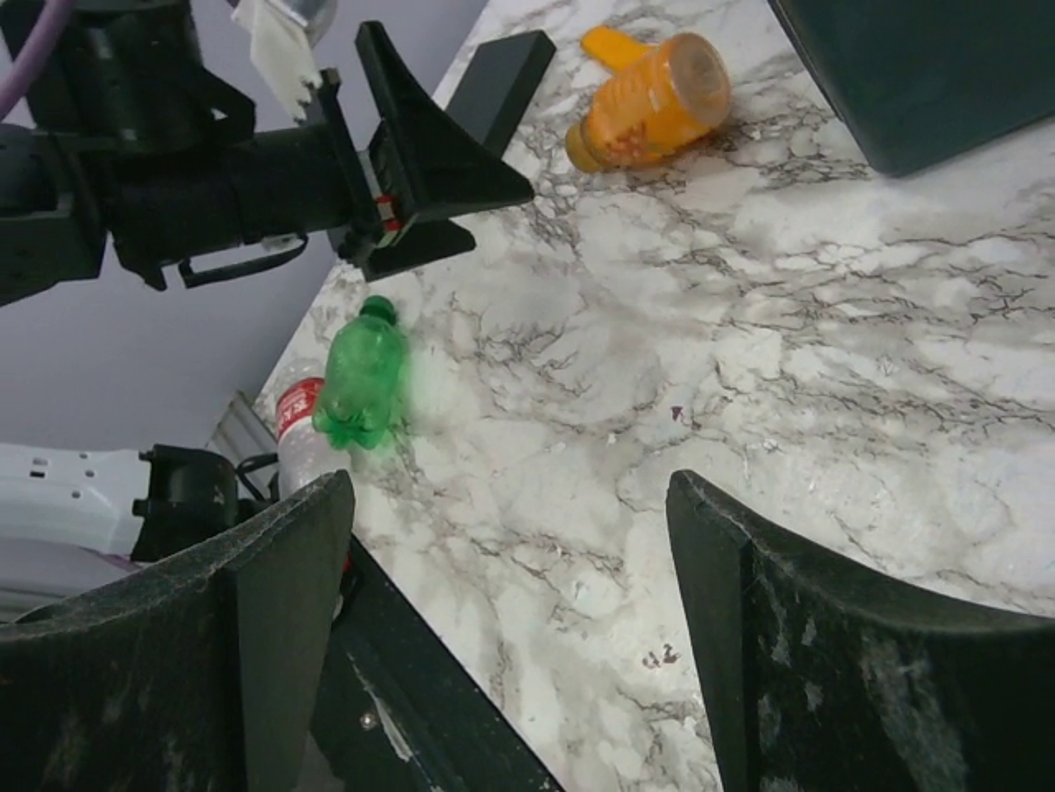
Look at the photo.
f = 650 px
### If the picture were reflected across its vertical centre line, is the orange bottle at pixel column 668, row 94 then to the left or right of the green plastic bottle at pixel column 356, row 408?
left

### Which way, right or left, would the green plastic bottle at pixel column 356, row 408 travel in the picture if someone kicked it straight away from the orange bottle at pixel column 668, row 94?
left

